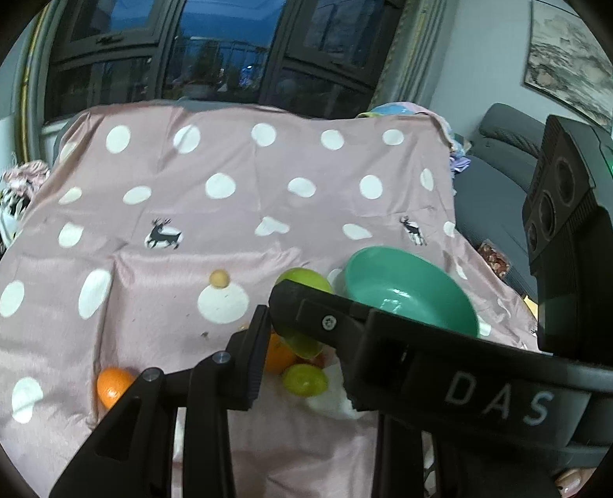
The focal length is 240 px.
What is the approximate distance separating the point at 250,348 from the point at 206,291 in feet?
0.804

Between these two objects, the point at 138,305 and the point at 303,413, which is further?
the point at 138,305

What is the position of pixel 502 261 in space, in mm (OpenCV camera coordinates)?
(579, 34, 535)

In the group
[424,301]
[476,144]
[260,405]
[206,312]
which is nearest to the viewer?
[260,405]

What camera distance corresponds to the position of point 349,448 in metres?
0.147

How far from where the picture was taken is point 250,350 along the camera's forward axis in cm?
8.1

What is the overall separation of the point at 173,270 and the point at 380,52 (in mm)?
1548

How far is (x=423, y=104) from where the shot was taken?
3.609 ft

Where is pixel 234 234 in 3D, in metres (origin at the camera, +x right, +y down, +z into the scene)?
(-0.124, -0.025, 0.402)

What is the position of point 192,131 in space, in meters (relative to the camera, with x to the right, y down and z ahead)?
(-0.276, -0.287, 0.483)

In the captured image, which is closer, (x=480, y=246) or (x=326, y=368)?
(x=326, y=368)

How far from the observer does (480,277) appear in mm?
566

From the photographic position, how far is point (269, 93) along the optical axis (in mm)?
1027

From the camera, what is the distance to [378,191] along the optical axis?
0.626m

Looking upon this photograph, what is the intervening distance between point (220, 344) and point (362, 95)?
5.075 ft

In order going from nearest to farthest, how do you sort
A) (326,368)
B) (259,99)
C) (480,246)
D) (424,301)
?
(326,368), (424,301), (480,246), (259,99)

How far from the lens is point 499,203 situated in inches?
24.95

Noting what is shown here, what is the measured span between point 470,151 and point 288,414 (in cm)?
120.4

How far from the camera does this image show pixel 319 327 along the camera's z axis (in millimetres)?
78

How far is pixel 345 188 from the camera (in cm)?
61.7

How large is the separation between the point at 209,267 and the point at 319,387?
211 mm

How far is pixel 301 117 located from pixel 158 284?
0.584 meters

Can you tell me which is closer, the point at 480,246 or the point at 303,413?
the point at 303,413
